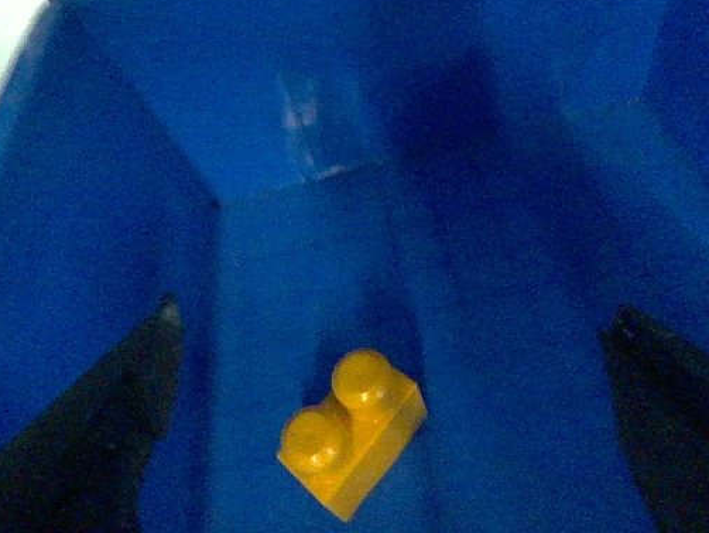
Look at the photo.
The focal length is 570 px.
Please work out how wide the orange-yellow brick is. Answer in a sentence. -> In reality, the orange-yellow brick is 6.4 cm wide.
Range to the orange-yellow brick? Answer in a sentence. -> Along the camera's viewing axis, the orange-yellow brick is 24.4 cm out.
